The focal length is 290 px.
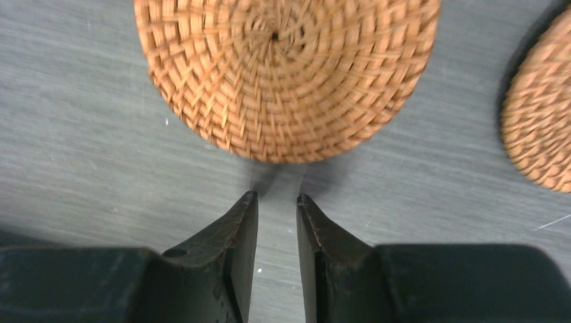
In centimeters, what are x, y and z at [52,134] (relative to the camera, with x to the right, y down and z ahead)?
(-11.3, -1.5, 14.2)

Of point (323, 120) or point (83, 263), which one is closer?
point (83, 263)

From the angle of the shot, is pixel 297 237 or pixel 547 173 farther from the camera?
pixel 297 237

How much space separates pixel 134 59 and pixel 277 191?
87 millimetres

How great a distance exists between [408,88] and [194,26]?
8.2cm

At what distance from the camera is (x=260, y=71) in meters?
0.11

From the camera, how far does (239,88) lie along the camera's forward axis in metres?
0.12

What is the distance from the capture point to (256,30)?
4.10 inches

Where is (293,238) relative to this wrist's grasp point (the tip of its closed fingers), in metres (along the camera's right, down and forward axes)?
(0.009, 0.024, 0.017)

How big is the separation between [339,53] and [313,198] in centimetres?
7.3

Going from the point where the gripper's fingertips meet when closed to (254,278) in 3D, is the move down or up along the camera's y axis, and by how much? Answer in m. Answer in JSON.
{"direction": "down", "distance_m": 0.056}

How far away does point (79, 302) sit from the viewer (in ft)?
0.10

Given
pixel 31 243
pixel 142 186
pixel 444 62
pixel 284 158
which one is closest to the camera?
pixel 444 62

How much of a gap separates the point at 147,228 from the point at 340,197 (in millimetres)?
114

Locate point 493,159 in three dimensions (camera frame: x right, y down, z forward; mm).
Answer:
(95, -3, 129)

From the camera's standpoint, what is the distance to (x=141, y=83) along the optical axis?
124 millimetres

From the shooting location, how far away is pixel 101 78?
0.406ft

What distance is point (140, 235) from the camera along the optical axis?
176mm

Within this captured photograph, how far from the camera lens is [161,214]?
0.17 meters

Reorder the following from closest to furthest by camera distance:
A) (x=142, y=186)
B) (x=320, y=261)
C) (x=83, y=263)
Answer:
(x=83, y=263) < (x=320, y=261) < (x=142, y=186)

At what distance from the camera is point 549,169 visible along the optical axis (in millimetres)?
122

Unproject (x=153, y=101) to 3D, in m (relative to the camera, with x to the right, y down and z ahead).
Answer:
(-0.057, -0.028, 0.128)

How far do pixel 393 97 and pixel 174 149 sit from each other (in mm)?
101

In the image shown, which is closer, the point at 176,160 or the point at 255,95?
the point at 255,95

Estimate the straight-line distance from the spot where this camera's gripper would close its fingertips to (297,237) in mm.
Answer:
31

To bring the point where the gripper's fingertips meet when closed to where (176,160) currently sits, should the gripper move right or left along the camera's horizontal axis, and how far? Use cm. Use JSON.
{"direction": "left", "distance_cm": 4.9}

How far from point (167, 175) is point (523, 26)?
161 mm
